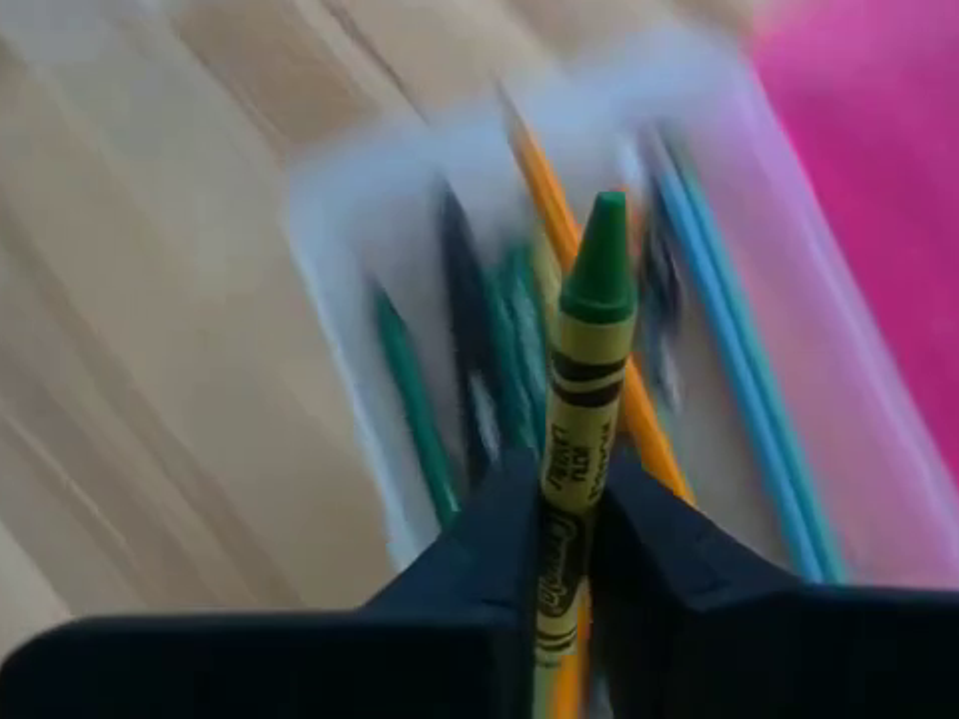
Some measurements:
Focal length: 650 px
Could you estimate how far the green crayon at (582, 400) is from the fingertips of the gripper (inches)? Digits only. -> 1.5
